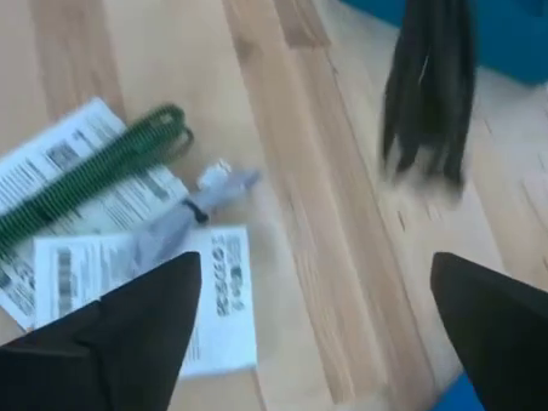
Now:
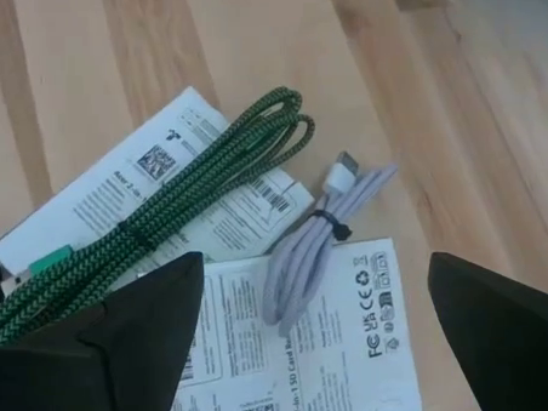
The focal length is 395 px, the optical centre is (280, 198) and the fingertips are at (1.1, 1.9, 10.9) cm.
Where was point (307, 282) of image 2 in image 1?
[169, 254]
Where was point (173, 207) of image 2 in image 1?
[72, 191]
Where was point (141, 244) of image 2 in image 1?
[40, 216]
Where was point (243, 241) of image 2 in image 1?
[128, 221]
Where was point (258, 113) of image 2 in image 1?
[148, 122]
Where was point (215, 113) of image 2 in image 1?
[115, 119]
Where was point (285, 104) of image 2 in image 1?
[173, 117]
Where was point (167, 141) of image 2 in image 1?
[73, 138]
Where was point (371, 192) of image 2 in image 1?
[235, 190]
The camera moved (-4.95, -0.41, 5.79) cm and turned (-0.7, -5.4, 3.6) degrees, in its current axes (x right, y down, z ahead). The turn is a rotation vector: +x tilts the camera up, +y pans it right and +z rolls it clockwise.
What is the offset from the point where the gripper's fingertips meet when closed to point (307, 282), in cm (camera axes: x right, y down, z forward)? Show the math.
In image 1: (169, 254)
Lens distortion: small
With the camera's turn undone = (169, 254) rotated by (0.7, 5.4, -3.6) degrees = (212, 254)
Parallax in x = 212 − 307 = -95 px
Pixels from centre = 212 − 280 = -68 px
Depth = (focal length × move right − pixels from centre × move ahead) / parallax = (395 × (-4.95) − (-68) × 5.79) / (-95) = (-1955.25 − (-393.72)) / (-95) = -1561.53 / (-95) = 16.4 cm
Right of the camera = (x − centre x) × depth / focal length = (307 − 280) × 16.4 / 395 = 1.1 cm
Down from the camera = (y − centre y) × depth / focal length = (282 − 198) × 16.4 / 395 = 3.5 cm
From the fingertips = (right, down, depth) − fingertips = (1.1, 3.5, 16.4) − (1.1, 1.9, 10.9) = (0.0, 1.6, 5.5) cm
If I closed now, would that point be between the fingertips? no
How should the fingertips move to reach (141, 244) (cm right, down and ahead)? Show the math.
In image 1: (40, 216)
Lens distortion: small
With the camera's turn undone = (40, 216) rotated by (0.7, 5.4, -3.6) degrees = (90, 224)
Parallax in x = 90 − 141 = -51 px
Pixels from centre = 90 − 280 = -190 px
Depth = (focal length × move right − pixels from centre × move ahead) / parallax = (395 × (-4.95) − (-190) × 5.79) / (-51) = (-1955.25 − (-1100.1)) / (-51) = -855.15 / (-51) = 16.8 cm
Right of the camera = (x − centre x) × depth / focal length = (141 − 280) × 16.8 / 395 = -5.9 cm
Down from the camera = (y − centre y) × depth / focal length = (244 − 198) × 16.8 / 395 = 2.0 cm
From the fingertips = (right, down, depth) − fingertips = (-5.9, 2.0, 16.8) − (1.1, 1.9, 10.9) = (-7.0, 0.1, 5.9) cm
If I closed now, would that point be between the fingertips? no
